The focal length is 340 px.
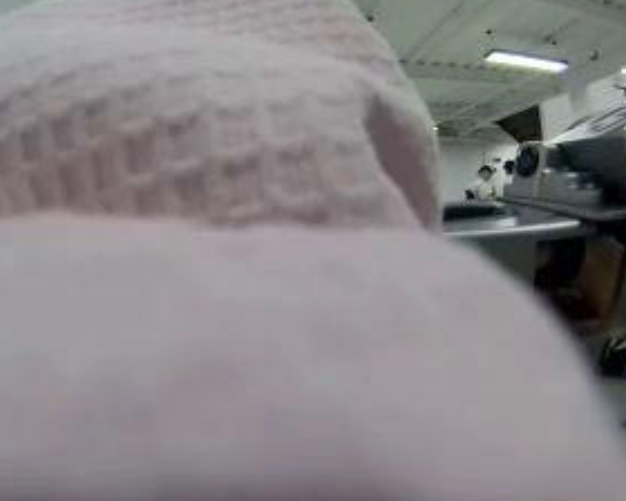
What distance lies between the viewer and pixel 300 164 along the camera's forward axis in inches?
2.42

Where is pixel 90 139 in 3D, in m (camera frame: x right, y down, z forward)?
(-0.043, -0.020, 0.053)

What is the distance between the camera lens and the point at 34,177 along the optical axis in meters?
0.05

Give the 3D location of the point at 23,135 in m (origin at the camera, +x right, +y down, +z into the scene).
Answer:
(-0.058, -0.021, 0.050)

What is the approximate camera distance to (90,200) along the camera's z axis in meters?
0.06

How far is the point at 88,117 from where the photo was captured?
0.05 metres

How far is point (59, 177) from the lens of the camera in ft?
0.18

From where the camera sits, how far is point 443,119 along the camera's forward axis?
3355mm

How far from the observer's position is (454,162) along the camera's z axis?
128.32 inches

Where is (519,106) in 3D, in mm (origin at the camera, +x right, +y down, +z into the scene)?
(2411, -1509, 3446)

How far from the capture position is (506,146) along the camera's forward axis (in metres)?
3.39

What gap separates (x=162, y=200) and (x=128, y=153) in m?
0.01

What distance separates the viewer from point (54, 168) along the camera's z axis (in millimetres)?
53
